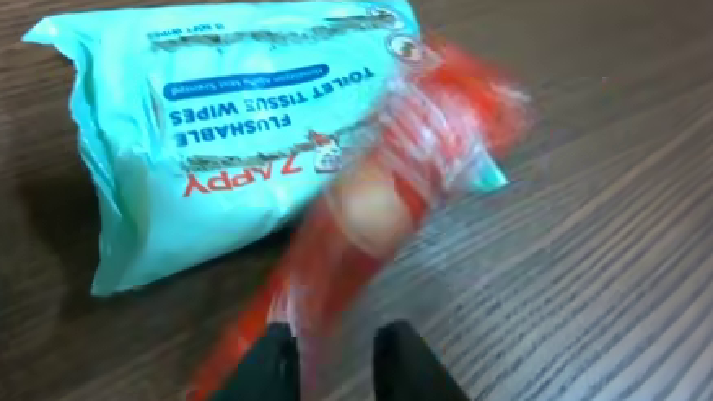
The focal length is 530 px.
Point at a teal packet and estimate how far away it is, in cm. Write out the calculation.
Location: (228, 93)
Edge pixels: (213, 5), (274, 229)
Apparent span = √((274 - 213)² + (229 - 5)²) = 232 px
Real span ≈ 6.9 cm
Distance from the camera = focal length × real span / apparent span = 530 × 6.9 / 232 = 15.8 cm
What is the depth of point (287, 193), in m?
0.15
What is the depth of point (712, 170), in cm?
27.3
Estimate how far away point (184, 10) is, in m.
0.15
